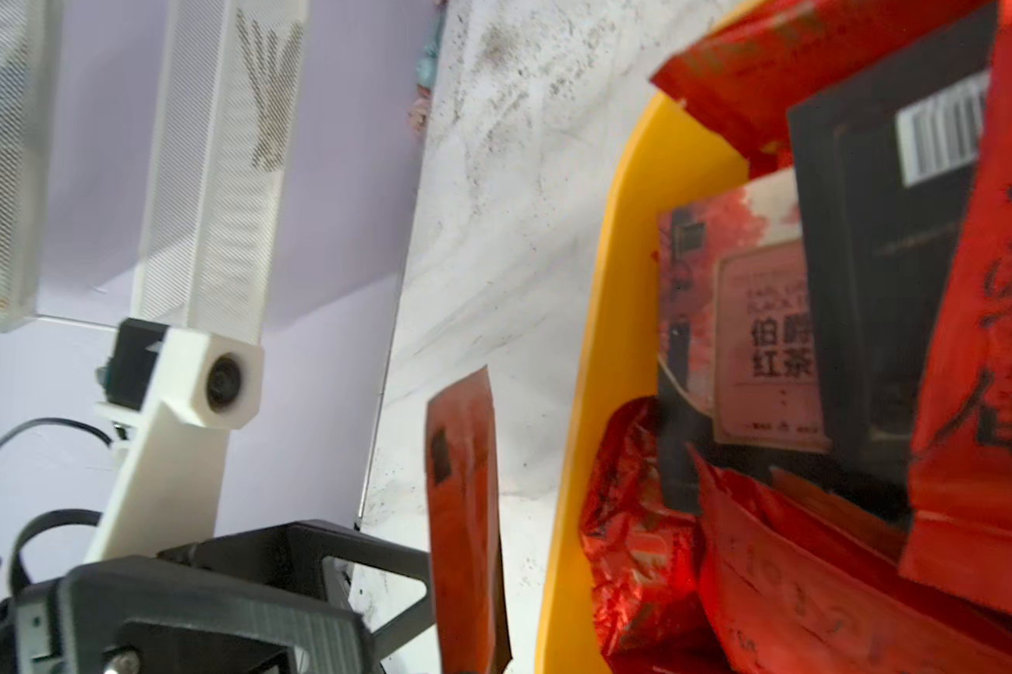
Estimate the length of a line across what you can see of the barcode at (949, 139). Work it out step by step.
True span: about 1.6 cm
Edge pixels: (933, 94), (960, 166)
Span in pixels = sqrt((960 - 933)^2 + (166 - 94)^2) = 77 px
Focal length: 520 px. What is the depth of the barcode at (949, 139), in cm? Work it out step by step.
Distance = focal length * true span / span in pixels = 520 * 1.6 / 77 = 10.8 cm
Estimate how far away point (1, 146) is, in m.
0.352
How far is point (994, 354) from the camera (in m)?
0.086
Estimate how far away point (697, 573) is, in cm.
17.1
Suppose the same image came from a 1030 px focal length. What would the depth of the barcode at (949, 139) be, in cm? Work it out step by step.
Distance = focal length * true span / span in pixels = 1030 * 1.6 / 77 = 21.4 cm
